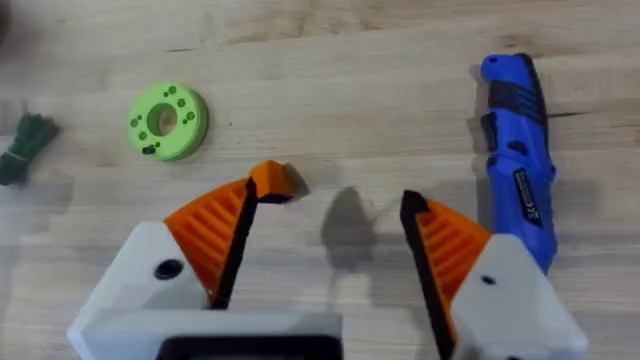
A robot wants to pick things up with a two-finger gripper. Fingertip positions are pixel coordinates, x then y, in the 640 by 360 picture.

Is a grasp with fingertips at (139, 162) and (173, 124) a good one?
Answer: Yes

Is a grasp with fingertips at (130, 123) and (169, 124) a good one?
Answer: Yes

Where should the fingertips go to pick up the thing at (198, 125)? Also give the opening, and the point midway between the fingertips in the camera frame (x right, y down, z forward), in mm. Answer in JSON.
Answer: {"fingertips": [[152, 167], [170, 124]], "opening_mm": 53, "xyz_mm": [-184, -32, 413]}

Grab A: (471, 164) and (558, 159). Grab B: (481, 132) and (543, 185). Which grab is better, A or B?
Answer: A

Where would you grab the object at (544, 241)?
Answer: [[470, 160], [554, 155]]

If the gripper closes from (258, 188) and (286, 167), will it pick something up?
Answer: Yes

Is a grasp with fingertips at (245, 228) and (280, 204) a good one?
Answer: No

